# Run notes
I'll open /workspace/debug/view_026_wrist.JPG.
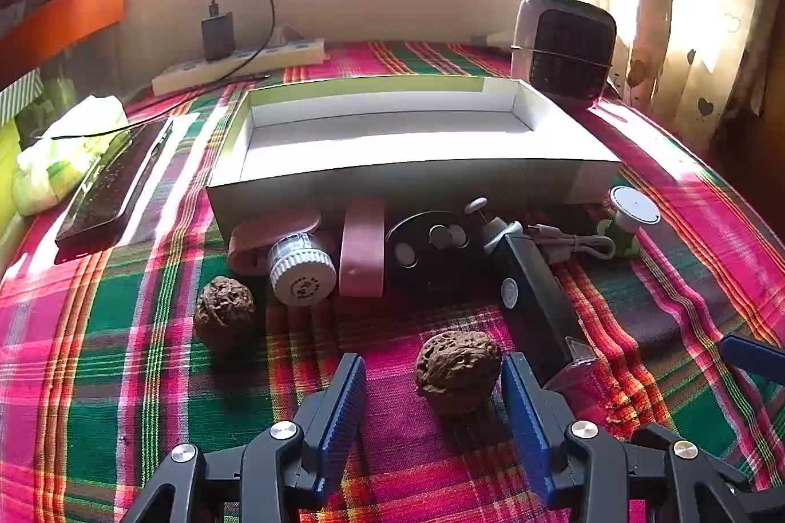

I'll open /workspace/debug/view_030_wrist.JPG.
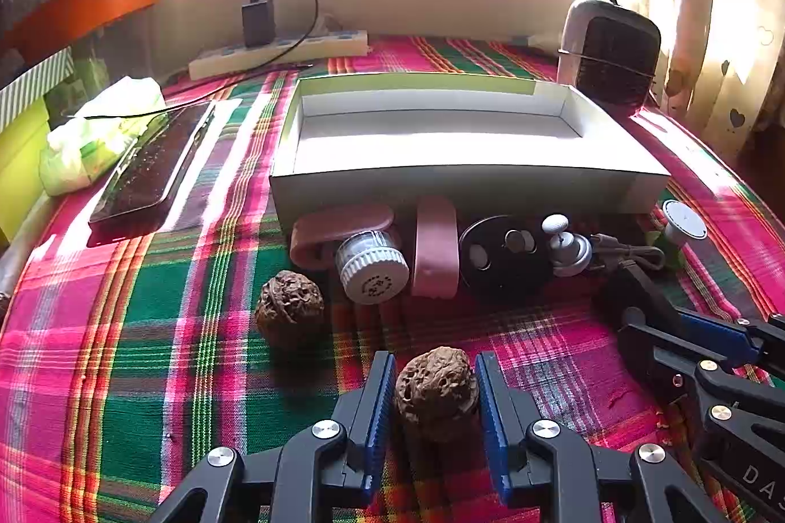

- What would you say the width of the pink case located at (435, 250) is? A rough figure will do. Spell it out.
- eighteen millimetres
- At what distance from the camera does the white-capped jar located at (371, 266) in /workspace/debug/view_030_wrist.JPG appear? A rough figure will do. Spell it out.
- one hundred thirty millimetres
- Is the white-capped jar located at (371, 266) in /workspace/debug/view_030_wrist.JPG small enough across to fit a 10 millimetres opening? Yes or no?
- no
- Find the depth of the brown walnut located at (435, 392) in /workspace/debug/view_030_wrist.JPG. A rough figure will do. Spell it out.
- ninety-seven millimetres
